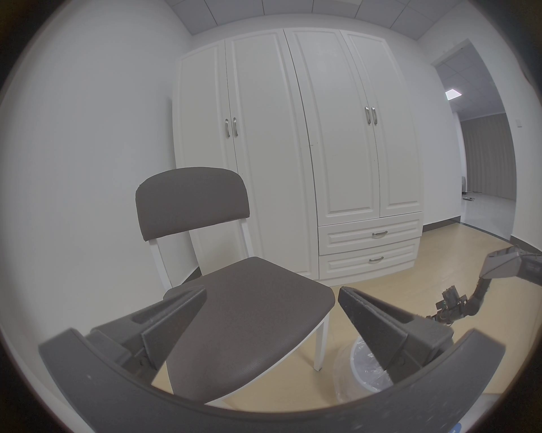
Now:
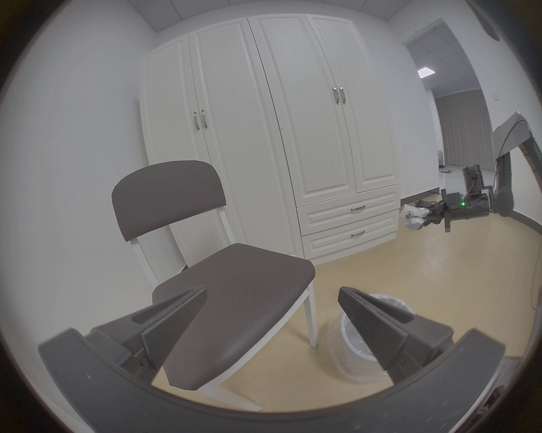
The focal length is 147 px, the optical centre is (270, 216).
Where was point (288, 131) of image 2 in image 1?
[317, 148]
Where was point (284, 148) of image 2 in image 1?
[312, 165]
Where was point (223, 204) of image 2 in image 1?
[247, 215]
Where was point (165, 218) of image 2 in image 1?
[187, 224]
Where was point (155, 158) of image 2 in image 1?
[183, 161]
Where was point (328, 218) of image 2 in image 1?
[348, 240]
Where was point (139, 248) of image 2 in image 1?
[157, 250]
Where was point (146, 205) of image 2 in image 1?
[170, 208]
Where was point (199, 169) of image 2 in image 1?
[226, 177]
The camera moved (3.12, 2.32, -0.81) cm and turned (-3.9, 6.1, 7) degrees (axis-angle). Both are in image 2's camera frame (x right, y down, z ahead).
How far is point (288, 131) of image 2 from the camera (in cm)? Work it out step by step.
Same point in image 1: (317, 148)
Lens distortion: too large to triangulate
Depth ≈ 70.7 cm
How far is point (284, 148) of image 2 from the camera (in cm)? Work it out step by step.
Same point in image 1: (312, 165)
Lens distortion: small
Without the rotation = (312, 165) rotated by (3.9, -6.1, -7) degrees = (289, 151)
Shift in x = 289 - 284 = 5 px, too small to triangulate
Depth ≈ 73.4 cm
